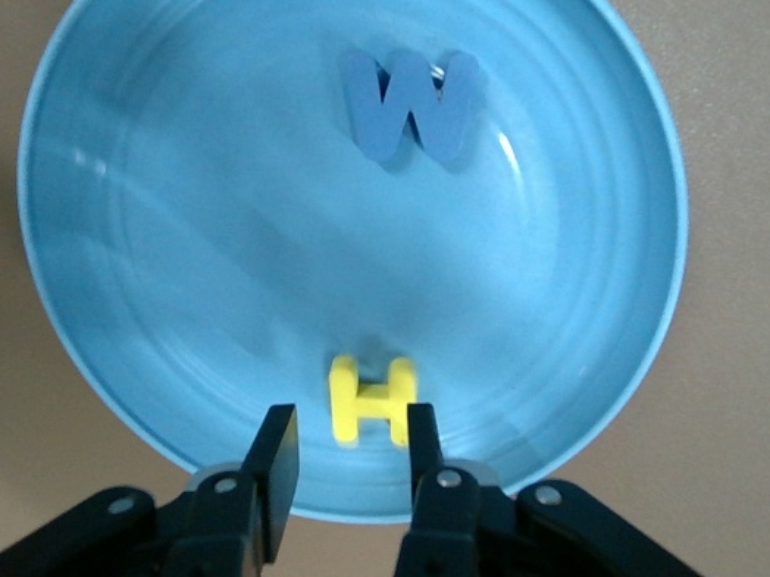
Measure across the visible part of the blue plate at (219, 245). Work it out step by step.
Actual span ~ 19.3 cm
Opposite edges: (36, 278), (668, 110)
Span in the image = sqrt((668 - 36)**2 + (278 - 110)**2) = 654 px
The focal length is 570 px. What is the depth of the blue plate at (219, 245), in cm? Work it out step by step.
Depth = focal length * actual span / span in the image = 570 * 19.3 / 654 = 16.8 cm
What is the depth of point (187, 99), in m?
0.17
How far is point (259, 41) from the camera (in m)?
0.17
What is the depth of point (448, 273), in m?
0.18
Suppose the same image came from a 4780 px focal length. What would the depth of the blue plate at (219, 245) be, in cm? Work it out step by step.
Depth = focal length * actual span / span in the image = 4780 * 19.3 / 654 = 141.1 cm
